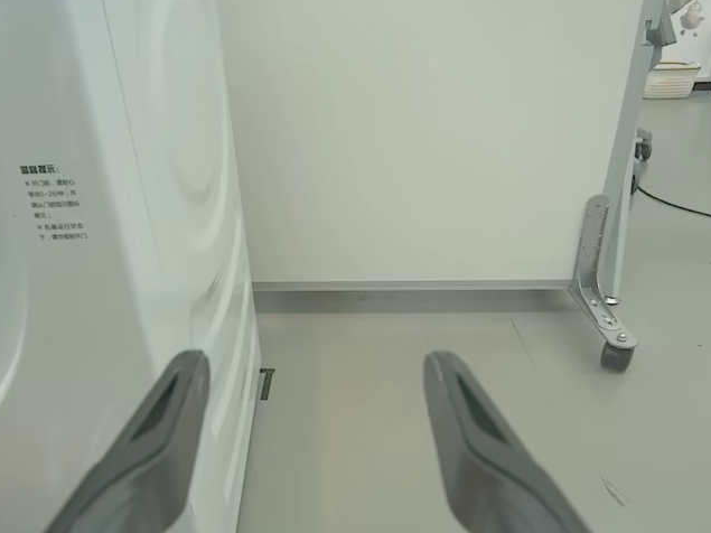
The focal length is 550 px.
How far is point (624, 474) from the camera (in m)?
0.675
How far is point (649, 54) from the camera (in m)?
0.751
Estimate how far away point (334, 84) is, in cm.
80.8
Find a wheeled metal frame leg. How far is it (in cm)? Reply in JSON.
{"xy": [620, 342], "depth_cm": 81.9}
